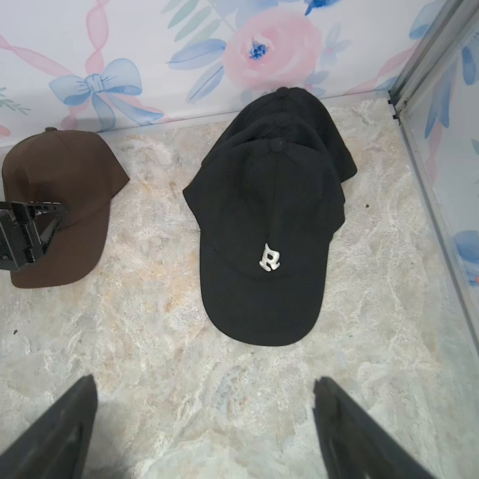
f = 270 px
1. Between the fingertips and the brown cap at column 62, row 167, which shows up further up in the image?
the brown cap at column 62, row 167
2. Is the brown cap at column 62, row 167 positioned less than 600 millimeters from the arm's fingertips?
yes
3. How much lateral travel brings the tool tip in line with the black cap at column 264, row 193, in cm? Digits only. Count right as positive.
+5.8
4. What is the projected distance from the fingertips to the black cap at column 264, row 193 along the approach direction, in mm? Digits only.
222
